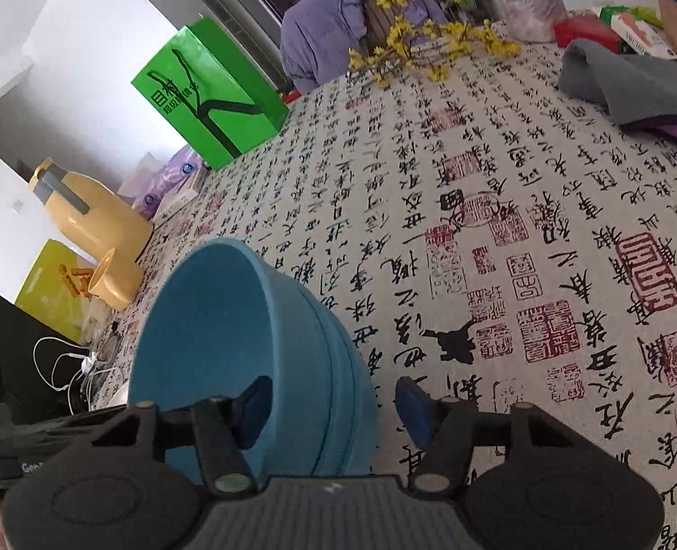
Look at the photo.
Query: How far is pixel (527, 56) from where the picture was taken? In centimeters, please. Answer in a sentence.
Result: The depth of pixel (527, 56) is 33.0 centimetres.
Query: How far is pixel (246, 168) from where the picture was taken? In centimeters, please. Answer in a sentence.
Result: The depth of pixel (246, 168) is 53.8 centimetres.
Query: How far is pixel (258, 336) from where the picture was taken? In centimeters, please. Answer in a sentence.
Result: The depth of pixel (258, 336) is 18.6 centimetres.
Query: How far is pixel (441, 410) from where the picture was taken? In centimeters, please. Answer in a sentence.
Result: The depth of pixel (441, 410) is 8.8 centimetres.
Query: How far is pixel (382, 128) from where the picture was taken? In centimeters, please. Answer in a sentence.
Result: The depth of pixel (382, 128) is 38.3 centimetres.
